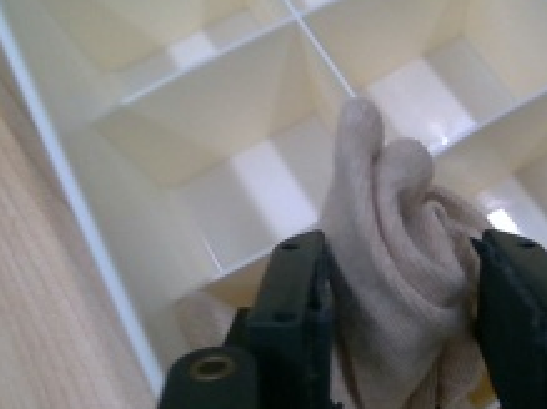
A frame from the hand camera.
depth of the spot at x=191, y=273
Tell me briefly. Roughly 16.7 cm from the viewpoint.
Compute the depth of the spot at x=310, y=135 in camera coordinates. Tell me briefly. Maybe 19.5 cm.
How far away does the spot at x=136, y=88 sit from the point where this was shot? Tell me briefly. Its depth is about 21.8 cm.
which one is more distant the spot at x=395, y=193 or the spot at x=186, y=372
Tell me briefly. The more distant is the spot at x=395, y=193.
Which of the spot at x=505, y=33 and the spot at x=71, y=193 is the camera farther from? Tell me briefly. Farther: the spot at x=505, y=33
Calculate the distance from the spot at x=71, y=193 to the spot at x=310, y=135. Tell me briefly. Looks like 10.0 cm.
